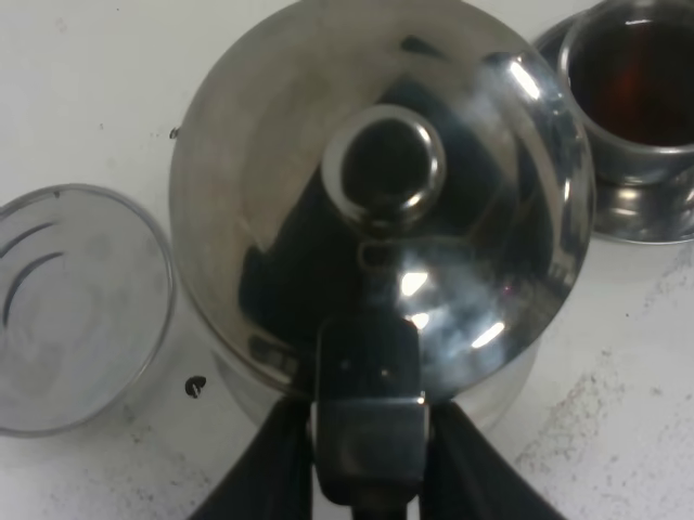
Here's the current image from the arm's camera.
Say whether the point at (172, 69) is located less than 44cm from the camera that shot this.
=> Yes.
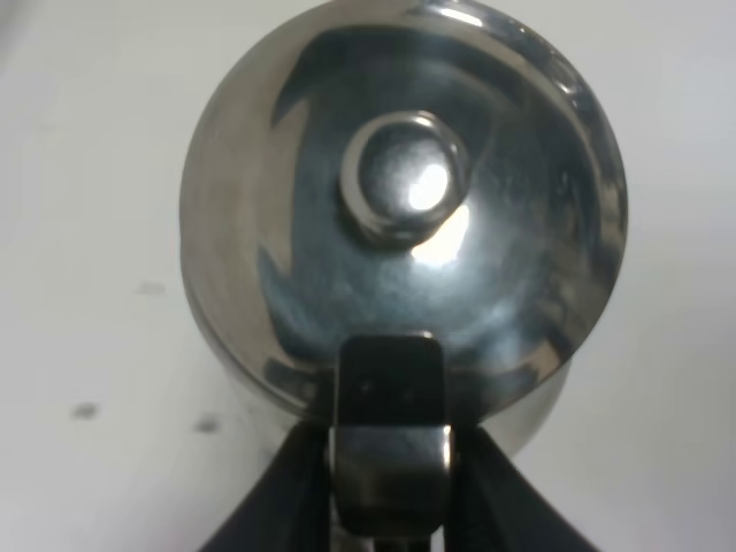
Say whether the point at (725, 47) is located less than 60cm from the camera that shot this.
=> Yes.
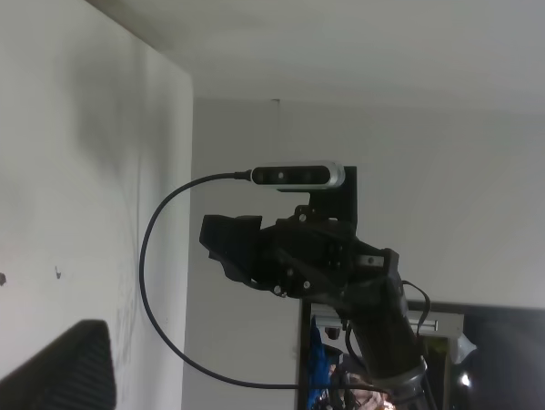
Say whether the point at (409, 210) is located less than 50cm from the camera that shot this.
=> No.
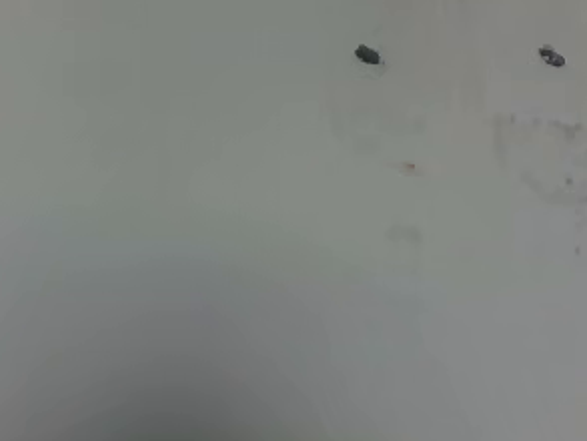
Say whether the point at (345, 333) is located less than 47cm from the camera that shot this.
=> Yes.
